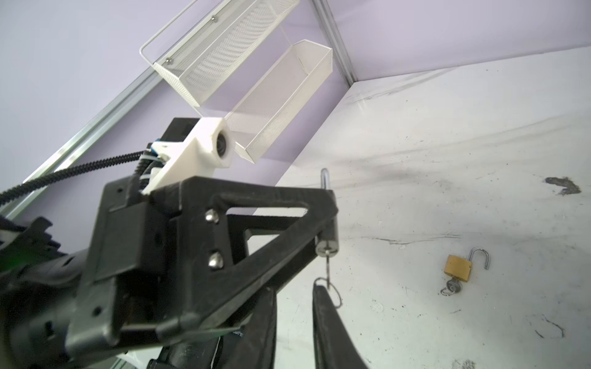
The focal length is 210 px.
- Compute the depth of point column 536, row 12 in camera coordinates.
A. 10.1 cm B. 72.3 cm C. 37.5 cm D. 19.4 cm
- C
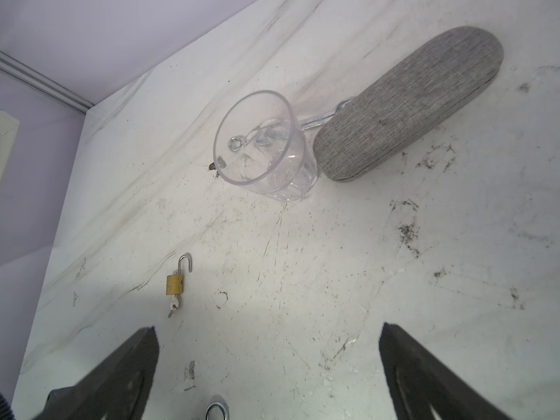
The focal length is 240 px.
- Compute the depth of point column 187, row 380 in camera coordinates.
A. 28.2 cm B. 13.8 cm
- A
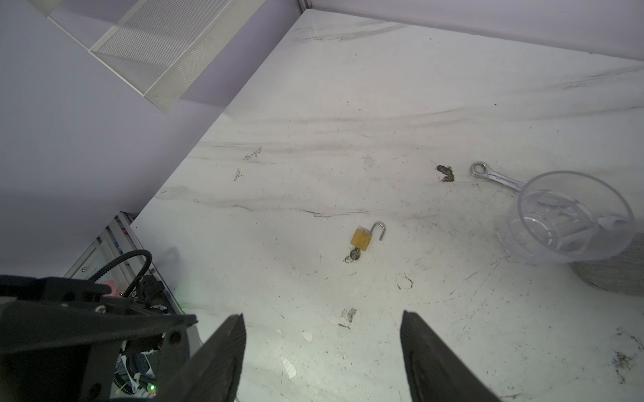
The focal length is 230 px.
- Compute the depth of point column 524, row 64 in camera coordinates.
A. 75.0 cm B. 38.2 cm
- B
